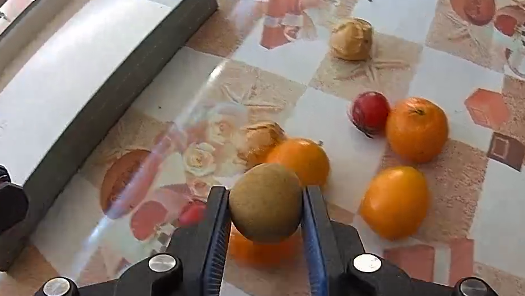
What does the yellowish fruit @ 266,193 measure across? 2.3 cm
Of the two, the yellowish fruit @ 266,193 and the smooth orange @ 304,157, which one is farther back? Looks like the smooth orange.
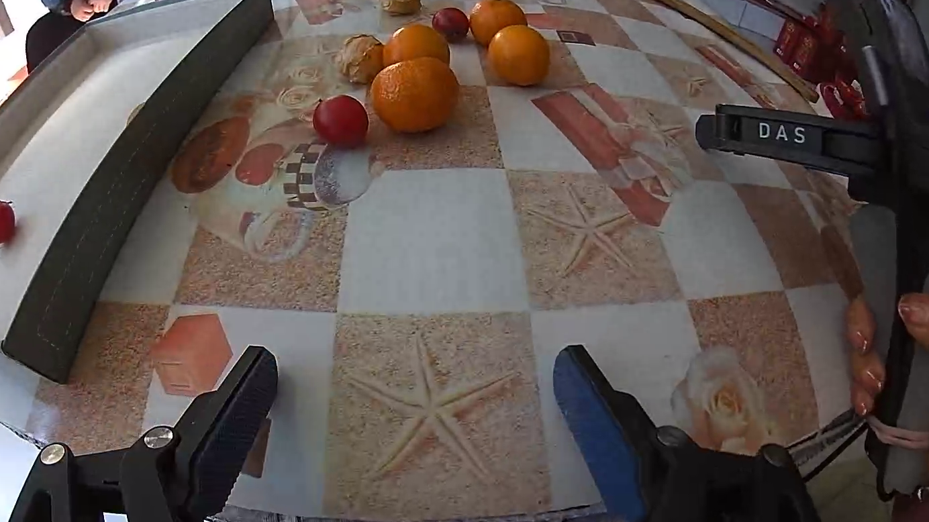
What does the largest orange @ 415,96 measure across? 3.8 cm
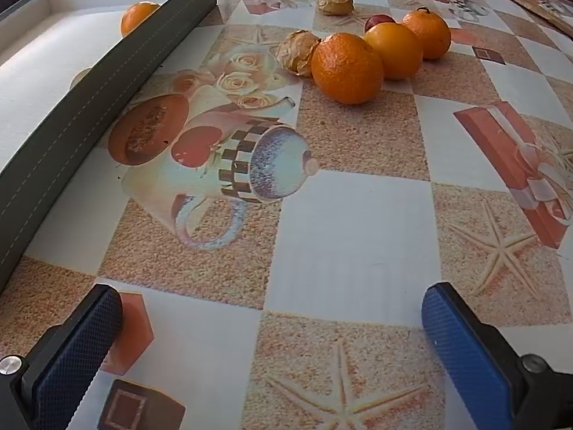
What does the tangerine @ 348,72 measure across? 3.7 cm
